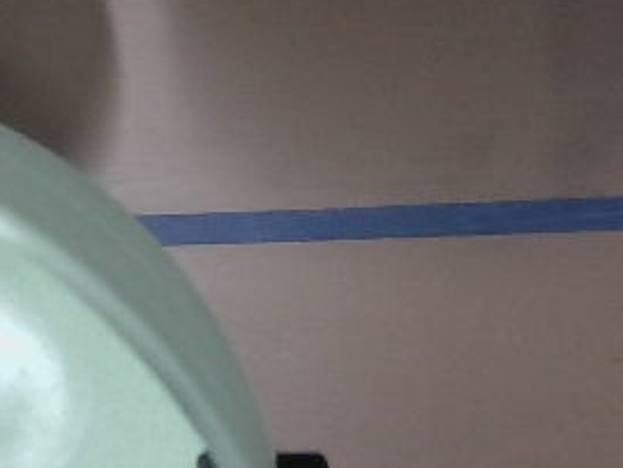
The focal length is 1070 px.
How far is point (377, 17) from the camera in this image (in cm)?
29.1

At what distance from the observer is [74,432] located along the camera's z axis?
18.5 centimetres

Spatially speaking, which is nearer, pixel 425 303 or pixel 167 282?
pixel 167 282

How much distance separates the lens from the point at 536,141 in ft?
0.988

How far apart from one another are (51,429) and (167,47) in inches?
5.58

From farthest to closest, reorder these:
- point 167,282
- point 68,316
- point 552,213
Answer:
point 552,213, point 68,316, point 167,282

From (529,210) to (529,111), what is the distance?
0.029 m

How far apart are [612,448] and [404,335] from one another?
69 mm

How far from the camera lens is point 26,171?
0.450 ft

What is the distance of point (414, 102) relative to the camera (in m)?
0.299

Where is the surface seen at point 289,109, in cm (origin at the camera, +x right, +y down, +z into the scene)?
(-0.6, -3.5, 30.2)

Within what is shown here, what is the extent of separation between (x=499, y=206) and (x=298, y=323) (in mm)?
68

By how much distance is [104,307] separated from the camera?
12.0cm

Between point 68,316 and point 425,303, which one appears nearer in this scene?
point 68,316

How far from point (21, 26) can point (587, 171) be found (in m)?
0.163

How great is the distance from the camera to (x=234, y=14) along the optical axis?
0.963ft

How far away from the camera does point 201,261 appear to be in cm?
32.1

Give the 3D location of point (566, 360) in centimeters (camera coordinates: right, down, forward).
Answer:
(7.3, 3.6, 32.5)

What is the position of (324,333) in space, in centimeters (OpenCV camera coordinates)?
(0.3, 2.9, 32.7)

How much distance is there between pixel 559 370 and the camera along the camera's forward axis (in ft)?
1.069

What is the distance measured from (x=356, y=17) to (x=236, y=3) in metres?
0.033

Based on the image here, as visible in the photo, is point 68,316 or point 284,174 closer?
point 68,316

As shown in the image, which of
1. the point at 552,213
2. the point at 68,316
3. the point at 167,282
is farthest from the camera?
the point at 552,213
